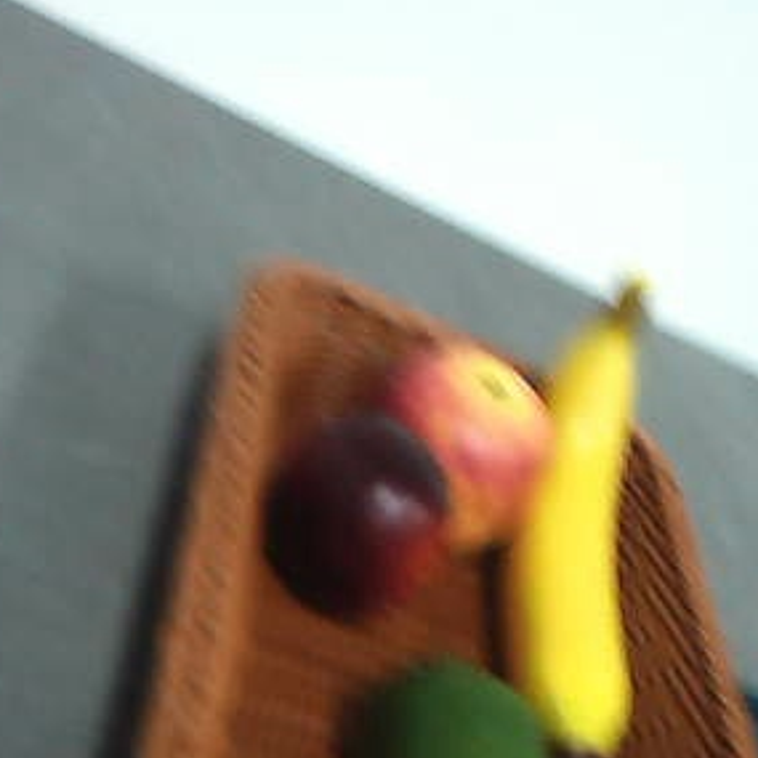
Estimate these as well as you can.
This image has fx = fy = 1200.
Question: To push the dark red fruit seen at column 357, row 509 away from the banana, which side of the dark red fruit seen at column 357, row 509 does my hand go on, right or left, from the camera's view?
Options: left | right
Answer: right

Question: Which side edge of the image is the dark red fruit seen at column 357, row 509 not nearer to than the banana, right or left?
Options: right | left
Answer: right

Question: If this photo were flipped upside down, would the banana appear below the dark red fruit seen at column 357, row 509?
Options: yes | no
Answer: no

